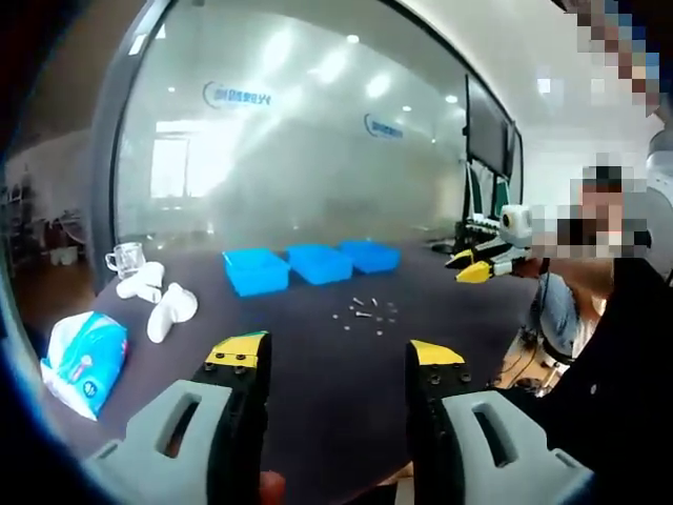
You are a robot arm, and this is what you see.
**Question:** depth check: point (216, 392) vs the dark table seen at (315, 368), which is farther
**Answer:** dark table seen at (315, 368)

**Question:** depth check: point (298, 248) vs point (346, 374), which is farther
**Answer:** point (298, 248)

**Question:** depth check: point (452, 324) vs point (172, 243), which is farther
**Answer:** point (172, 243)

**Question:** depth check: point (163, 160) vs point (523, 325), which is farther
**Answer:** point (163, 160)

**Question:** In three-dimensional space, how far apart are the dark table seen at (315, 368) and point (216, 392) in inches? Roughly is fine.
**Answer:** 8

**Question:** What's the straight distance from point (523, 325) over to point (172, 243) in inches? Roughly is fine.
**Answer:** 37

**Question:** Measure the straight-line distance from point (298, 248) to point (163, 160). Answer in inches. Roughly is fine.
**Answer:** 20

